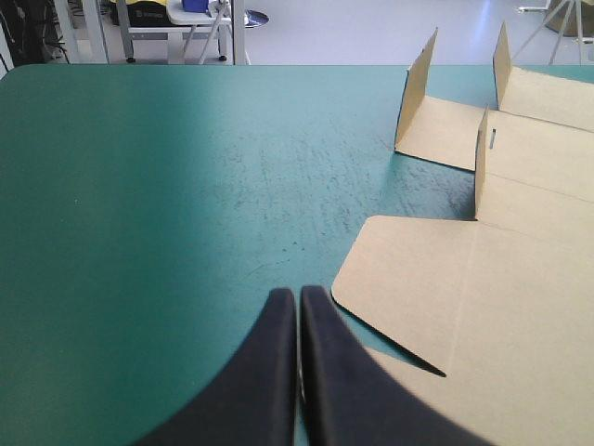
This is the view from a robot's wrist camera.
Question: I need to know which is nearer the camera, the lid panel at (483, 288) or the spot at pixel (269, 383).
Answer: spot at pixel (269, 383)

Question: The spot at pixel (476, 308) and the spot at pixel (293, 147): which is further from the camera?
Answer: spot at pixel (293, 147)

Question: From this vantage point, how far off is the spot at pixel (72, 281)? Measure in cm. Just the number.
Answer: 36.5

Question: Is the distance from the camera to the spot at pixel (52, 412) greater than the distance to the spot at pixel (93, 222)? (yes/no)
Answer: No.

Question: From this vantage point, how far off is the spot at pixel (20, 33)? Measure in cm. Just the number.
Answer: 192.9

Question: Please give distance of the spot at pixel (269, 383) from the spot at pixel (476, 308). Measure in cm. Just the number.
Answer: 32.8

